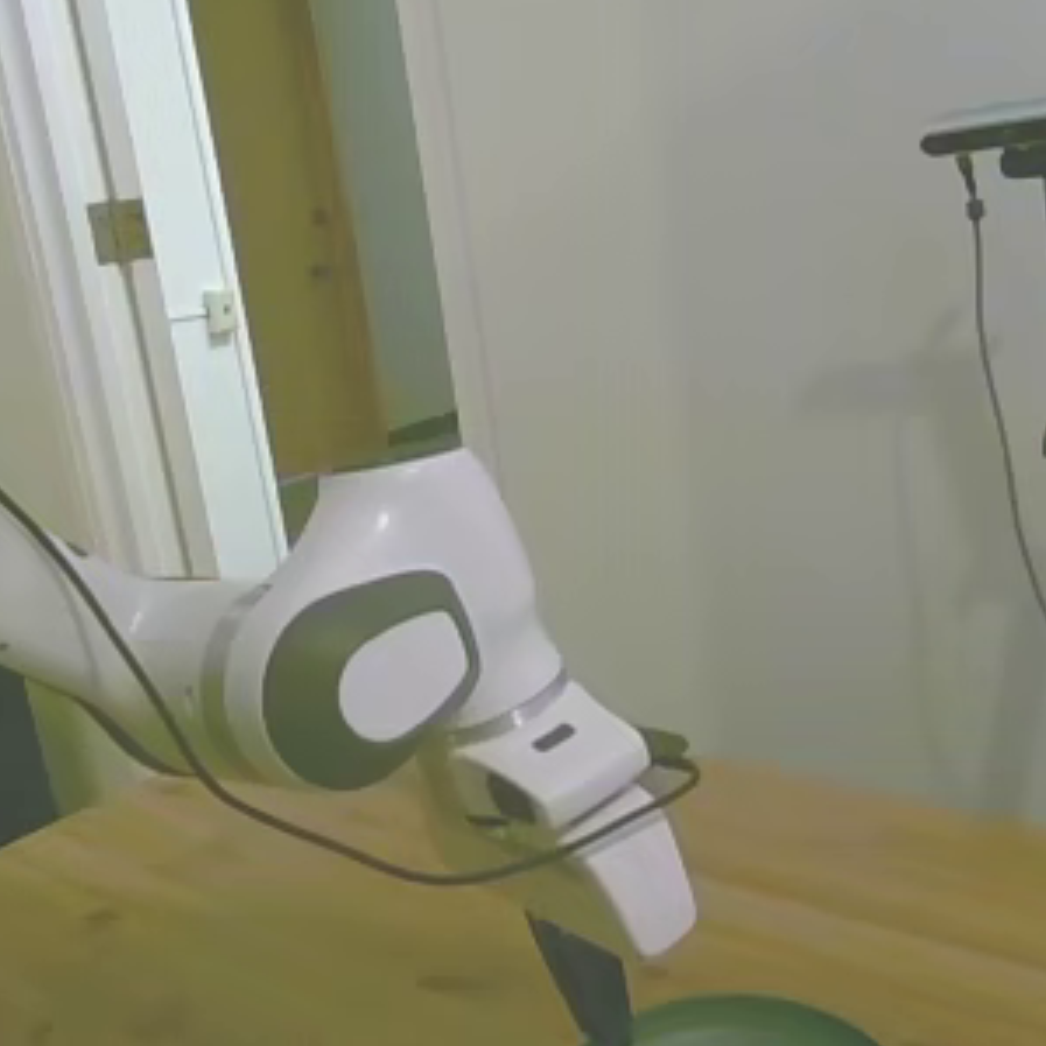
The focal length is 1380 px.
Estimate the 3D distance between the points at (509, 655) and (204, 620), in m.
0.141
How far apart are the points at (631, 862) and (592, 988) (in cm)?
12.6
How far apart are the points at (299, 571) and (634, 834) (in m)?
0.194
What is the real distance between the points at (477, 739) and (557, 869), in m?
0.076
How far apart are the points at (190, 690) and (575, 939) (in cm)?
24.0
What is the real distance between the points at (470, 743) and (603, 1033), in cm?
19.4
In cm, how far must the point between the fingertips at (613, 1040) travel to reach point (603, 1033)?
2.2
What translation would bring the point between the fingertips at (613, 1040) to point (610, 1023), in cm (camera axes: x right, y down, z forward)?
-0.3, -1.5, -1.6
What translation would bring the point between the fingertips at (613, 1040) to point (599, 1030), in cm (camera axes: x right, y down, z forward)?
-0.8, -1.3, -2.0
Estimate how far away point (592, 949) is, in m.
0.712
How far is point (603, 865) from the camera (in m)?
0.622
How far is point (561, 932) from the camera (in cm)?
71.3
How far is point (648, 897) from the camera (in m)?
0.631
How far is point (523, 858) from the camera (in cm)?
69.5
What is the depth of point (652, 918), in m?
0.632
